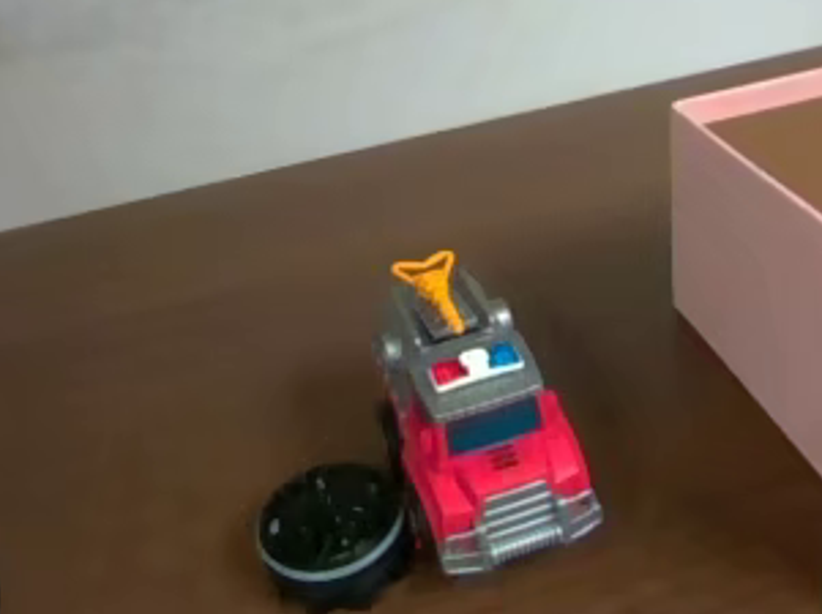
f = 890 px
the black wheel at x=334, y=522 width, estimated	5.2 cm
